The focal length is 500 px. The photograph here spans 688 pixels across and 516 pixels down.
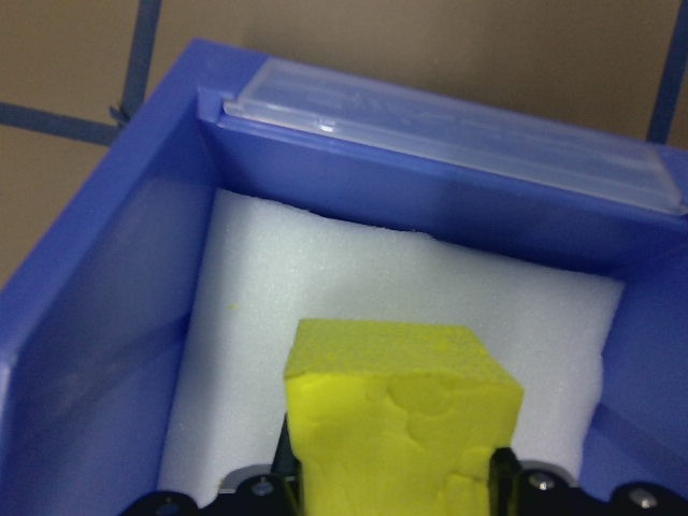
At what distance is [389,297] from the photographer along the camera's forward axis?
0.657 ft

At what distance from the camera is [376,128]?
16.2cm

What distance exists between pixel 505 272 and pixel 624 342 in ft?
0.172

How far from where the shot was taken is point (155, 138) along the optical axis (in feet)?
0.464

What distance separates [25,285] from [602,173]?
0.168 meters

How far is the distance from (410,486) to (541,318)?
0.329 feet

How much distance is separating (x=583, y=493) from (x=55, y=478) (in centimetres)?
12.4

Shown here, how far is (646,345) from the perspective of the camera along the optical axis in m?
0.182

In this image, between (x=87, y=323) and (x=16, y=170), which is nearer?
(x=87, y=323)

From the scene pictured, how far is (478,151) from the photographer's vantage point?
163mm

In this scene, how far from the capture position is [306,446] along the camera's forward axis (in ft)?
0.423

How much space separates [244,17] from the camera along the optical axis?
0.723 ft

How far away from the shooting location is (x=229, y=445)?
205mm

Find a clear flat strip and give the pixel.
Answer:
[452, 133]

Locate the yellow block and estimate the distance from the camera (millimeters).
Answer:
[403,420], 128 millimeters

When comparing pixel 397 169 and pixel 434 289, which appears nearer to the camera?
pixel 397 169

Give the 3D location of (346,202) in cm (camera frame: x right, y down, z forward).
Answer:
(-0.1, -2.2, 19.4)

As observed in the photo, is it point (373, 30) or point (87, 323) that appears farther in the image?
point (373, 30)

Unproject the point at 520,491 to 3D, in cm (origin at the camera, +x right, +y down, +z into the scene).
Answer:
(3.9, 5.3, 11.2)
